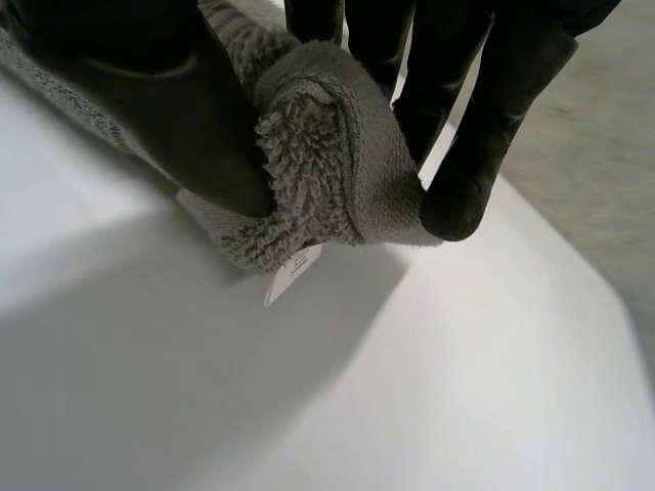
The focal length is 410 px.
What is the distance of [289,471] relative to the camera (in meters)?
0.118

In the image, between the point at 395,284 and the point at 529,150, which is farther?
the point at 529,150

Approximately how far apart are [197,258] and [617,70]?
557 millimetres

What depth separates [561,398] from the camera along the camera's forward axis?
24.6 centimetres

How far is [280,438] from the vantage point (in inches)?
4.82

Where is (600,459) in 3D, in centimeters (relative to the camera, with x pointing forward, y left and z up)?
(23.0, -15.9, -12.5)

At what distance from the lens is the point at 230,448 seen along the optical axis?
0.112 m

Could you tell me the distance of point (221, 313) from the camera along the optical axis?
137 mm

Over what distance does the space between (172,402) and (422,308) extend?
0.137m

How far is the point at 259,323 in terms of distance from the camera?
14.4 centimetres

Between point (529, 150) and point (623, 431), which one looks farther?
point (529, 150)

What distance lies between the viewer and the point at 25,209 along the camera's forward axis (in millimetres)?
117

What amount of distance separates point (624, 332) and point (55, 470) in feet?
1.639

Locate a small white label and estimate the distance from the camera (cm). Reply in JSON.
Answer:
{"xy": [292, 275], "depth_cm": 16.3}

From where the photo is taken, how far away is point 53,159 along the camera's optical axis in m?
0.133

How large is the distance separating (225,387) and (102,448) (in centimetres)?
3.6

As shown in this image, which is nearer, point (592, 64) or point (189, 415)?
point (189, 415)

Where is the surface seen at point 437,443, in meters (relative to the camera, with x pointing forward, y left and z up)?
(0.161, -0.046, -0.081)
